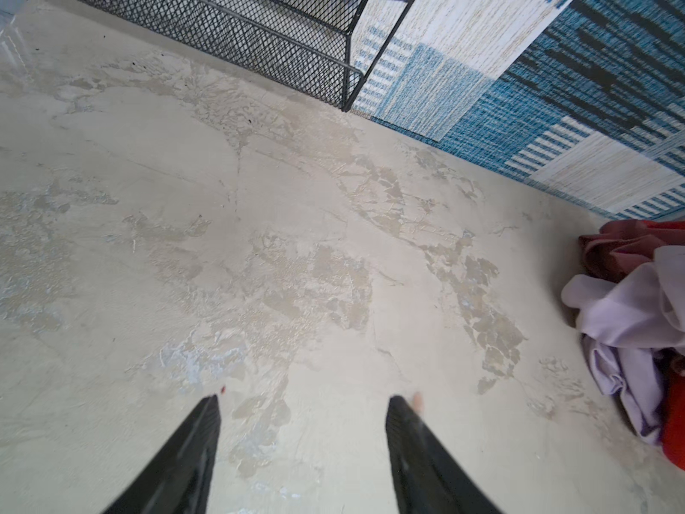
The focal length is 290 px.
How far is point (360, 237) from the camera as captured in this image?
13.93 inches

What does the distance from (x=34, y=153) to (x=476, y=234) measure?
0.527 m

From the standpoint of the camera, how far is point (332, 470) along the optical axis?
0.248 m

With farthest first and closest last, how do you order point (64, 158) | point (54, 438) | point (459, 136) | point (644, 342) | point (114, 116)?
point (459, 136) > point (644, 342) > point (114, 116) > point (64, 158) > point (54, 438)

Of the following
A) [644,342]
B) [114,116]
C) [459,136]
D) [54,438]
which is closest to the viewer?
[54,438]

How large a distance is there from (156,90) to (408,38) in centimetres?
31.4

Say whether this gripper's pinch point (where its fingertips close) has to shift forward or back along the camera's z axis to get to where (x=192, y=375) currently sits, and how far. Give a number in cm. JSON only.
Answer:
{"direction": "forward", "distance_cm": 12.8}

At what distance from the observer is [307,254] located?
0.311 metres

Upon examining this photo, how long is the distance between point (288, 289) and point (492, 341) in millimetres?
267

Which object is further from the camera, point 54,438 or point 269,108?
point 269,108

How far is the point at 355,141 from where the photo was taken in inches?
16.24

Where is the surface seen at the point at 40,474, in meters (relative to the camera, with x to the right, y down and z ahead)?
(-0.194, 0.132, 0.164)

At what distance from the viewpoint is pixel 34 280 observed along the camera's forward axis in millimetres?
193

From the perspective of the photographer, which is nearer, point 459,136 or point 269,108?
point 269,108

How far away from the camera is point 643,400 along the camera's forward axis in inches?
16.98

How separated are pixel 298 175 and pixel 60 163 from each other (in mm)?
232

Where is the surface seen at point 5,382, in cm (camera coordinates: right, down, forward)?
(-22.9, 8.0, 16.9)

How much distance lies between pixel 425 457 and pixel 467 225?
423mm

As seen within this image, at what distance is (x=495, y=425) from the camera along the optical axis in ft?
1.126

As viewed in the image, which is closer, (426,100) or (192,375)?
(192,375)

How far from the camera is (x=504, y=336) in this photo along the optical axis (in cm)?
40.0

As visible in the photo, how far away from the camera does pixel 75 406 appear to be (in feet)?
0.598

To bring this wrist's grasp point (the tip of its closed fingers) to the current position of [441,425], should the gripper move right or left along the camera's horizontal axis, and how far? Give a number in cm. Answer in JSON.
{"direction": "right", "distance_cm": 11.1}

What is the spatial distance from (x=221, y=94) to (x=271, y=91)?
69 millimetres

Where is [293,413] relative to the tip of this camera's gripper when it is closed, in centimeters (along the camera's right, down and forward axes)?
(-3.1, 7.8, 15.4)

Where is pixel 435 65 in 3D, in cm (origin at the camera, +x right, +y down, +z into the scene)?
(12.3, -24.5, 40.7)

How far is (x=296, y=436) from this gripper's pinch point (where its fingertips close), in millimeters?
178
